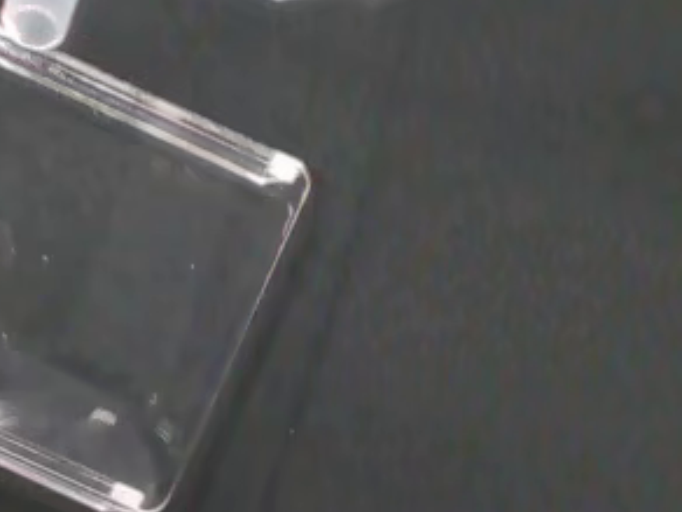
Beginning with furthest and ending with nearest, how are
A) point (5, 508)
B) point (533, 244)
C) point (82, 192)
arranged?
point (533, 244), point (82, 192), point (5, 508)

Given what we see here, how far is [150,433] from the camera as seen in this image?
0.317 meters

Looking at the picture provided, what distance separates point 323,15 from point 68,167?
0.083m

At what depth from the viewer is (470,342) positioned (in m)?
0.346

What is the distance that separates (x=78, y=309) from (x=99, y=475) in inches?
1.52

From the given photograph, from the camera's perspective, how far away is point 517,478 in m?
0.335

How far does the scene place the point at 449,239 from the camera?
0.357 m

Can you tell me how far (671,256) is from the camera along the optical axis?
37.1cm

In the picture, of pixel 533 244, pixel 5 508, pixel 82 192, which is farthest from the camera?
pixel 533 244

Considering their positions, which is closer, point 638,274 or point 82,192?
point 82,192

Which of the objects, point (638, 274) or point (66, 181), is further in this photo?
point (638, 274)

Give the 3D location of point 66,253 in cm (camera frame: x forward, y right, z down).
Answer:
(32.8, -6.3, -0.1)

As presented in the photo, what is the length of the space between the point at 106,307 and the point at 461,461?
0.292ft

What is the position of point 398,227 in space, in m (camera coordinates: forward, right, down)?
(0.354, 0.014, -0.007)

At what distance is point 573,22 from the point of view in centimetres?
39.5

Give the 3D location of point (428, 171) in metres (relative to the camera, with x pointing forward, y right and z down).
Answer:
(0.363, 0.022, -0.021)

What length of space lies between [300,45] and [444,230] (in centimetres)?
6.2

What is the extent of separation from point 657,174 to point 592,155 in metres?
0.018

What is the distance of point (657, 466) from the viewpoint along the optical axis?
345mm

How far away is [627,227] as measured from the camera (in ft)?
1.217

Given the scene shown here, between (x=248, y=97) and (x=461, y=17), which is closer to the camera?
(x=248, y=97)

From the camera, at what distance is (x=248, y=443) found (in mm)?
322

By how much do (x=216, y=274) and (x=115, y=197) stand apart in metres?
0.030
